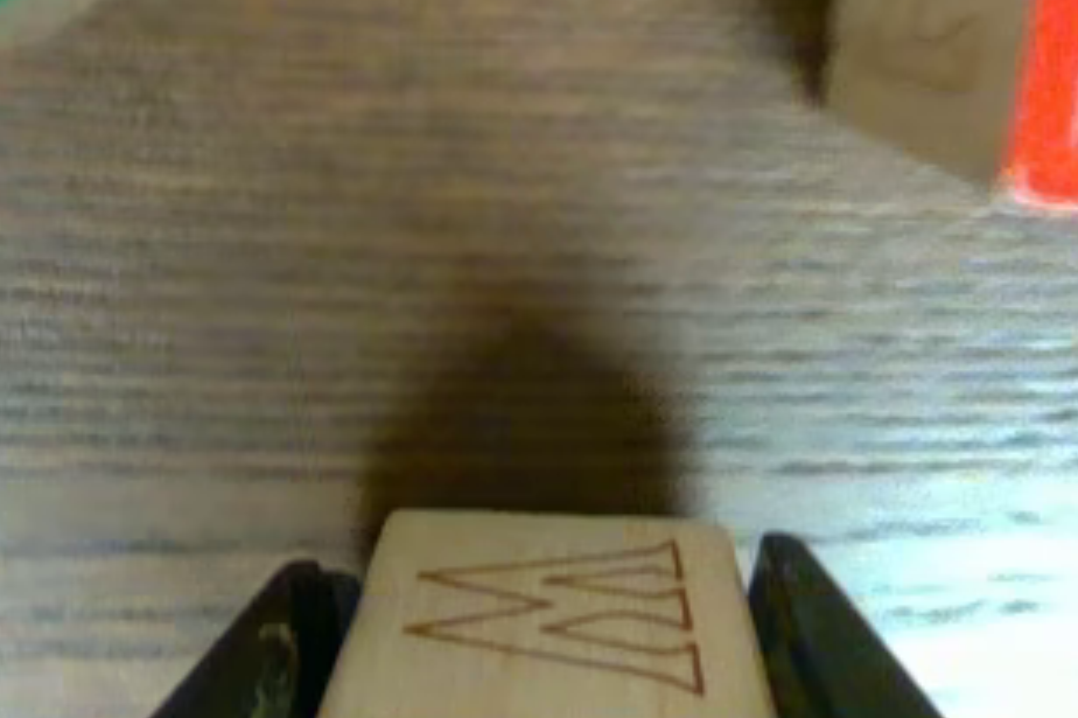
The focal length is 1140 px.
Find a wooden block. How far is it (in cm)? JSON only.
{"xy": [547, 702], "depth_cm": 7.6}
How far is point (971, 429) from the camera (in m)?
0.105
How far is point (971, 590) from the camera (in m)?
0.109
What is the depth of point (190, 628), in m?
0.103
